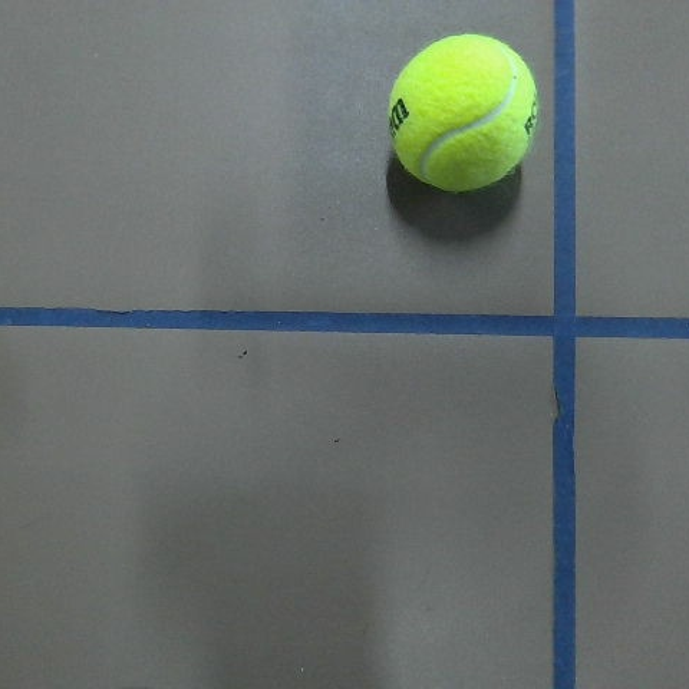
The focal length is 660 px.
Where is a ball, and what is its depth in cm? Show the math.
Location: (464, 104)
Opposite edges: (464, 35), (464, 190)
Span in pixels = 190 - 35 = 155 px
True span ~ 6.5 cm
Depth = focal length * true span / span in pixels = 660 * 6.5 / 155 = 27.7 cm
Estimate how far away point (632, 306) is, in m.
0.322
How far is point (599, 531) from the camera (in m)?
0.315
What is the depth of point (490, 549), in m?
0.320
